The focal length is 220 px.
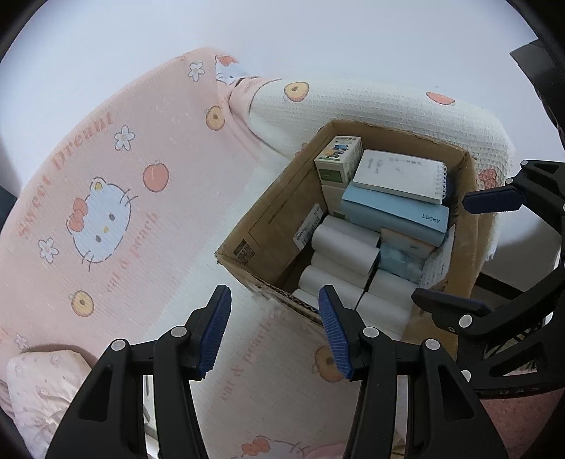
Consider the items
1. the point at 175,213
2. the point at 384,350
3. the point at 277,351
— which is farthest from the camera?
the point at 175,213

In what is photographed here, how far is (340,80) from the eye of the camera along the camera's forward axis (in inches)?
12.46

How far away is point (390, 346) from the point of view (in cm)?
6.5

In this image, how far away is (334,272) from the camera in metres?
0.345

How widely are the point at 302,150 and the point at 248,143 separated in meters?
0.269

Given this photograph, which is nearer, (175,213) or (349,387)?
(349,387)

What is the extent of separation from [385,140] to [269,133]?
27.1 centimetres

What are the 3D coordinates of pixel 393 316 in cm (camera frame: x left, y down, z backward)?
(-16.8, 12.0, -27.0)

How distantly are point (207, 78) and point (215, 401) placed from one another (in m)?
0.734

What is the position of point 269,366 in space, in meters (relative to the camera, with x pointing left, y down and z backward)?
(0.017, 0.221, -0.316)

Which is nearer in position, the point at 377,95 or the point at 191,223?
the point at 377,95

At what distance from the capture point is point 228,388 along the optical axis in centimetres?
30.5

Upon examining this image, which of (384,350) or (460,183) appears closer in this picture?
(384,350)

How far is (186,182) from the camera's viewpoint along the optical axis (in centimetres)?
48.1

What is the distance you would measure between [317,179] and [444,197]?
20.4 cm

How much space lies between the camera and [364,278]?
319 mm

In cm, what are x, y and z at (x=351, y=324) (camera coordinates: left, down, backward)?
(-3.0, 3.8, -8.2)

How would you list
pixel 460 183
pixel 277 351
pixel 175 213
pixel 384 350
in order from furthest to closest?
pixel 175 213 > pixel 277 351 > pixel 460 183 > pixel 384 350

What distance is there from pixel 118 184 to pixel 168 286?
26.4cm

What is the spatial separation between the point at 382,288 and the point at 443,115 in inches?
11.57

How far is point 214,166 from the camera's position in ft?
1.677

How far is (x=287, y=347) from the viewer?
0.329 meters

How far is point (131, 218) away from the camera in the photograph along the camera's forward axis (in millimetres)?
408
